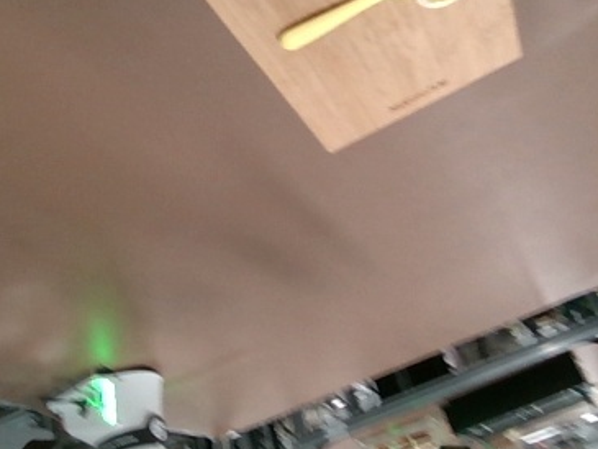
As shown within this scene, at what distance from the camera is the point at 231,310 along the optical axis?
1.088 metres

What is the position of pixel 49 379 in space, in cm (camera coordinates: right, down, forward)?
(-44.4, 27.6, 111.6)

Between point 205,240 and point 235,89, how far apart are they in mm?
284

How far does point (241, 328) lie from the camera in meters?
1.165

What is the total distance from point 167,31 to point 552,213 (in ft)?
2.661

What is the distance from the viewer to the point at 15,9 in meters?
0.496

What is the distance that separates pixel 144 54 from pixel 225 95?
0.327 ft

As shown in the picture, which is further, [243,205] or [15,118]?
[243,205]

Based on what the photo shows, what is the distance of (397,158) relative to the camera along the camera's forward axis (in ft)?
2.723

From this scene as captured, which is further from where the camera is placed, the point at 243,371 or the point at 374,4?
the point at 243,371

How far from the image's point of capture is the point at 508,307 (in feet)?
4.969

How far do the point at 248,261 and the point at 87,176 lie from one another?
1.072 ft

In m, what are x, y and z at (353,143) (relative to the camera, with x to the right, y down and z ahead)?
(0.065, -0.098, 0.773)

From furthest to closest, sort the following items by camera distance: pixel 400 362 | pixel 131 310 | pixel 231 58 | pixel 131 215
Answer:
pixel 400 362
pixel 131 310
pixel 131 215
pixel 231 58

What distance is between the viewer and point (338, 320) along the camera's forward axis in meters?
1.275

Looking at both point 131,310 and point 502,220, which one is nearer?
point 131,310

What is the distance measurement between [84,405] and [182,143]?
0.679 metres

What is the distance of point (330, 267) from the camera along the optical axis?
1.052 m

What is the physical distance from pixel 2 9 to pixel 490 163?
656 millimetres

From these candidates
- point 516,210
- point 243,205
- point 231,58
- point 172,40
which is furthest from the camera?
point 516,210

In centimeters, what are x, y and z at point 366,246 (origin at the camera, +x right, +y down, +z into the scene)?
(10.7, 3.6, 102.1)

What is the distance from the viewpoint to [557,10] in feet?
2.188

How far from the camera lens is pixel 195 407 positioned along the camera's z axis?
59.14 inches
